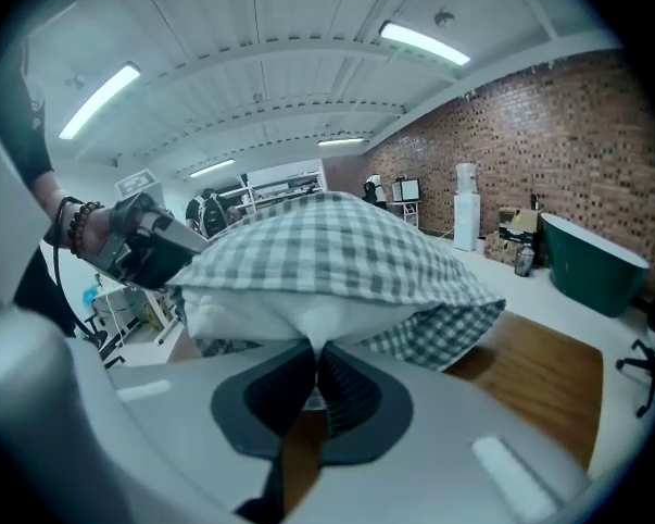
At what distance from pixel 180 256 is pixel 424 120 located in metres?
4.041

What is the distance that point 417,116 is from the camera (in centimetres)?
241.6

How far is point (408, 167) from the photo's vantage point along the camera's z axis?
3.178 m

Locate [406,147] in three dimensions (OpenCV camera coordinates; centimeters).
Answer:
(177.1, -250.4, 301.8)

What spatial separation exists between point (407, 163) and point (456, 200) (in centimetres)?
173.3

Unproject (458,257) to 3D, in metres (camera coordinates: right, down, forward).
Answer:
(1.825, -0.059, 1.972)

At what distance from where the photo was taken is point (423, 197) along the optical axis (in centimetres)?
307.8

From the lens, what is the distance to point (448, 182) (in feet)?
7.893

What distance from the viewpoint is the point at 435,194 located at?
2760 mm

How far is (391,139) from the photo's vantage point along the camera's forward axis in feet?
11.065

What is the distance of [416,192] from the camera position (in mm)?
2992

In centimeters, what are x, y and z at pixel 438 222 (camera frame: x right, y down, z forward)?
(217.8, -76.5, 287.7)

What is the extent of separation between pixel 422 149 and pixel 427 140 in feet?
0.707

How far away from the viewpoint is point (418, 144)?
106.32 inches

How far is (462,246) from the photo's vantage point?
6.910 feet
